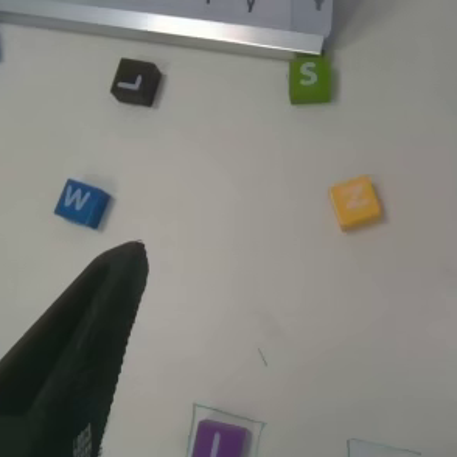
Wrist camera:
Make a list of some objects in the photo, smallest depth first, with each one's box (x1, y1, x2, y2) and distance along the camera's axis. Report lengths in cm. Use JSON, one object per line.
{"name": "yellow letter cube", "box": [330, 176, 382, 232], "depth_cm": 34.9}
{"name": "green letter cube", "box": [289, 56, 331, 104], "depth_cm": 36.5}
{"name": "blue letter cube", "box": [54, 179, 110, 228], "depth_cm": 37.4}
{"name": "black letter cube", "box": [110, 59, 162, 107], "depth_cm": 38.2}

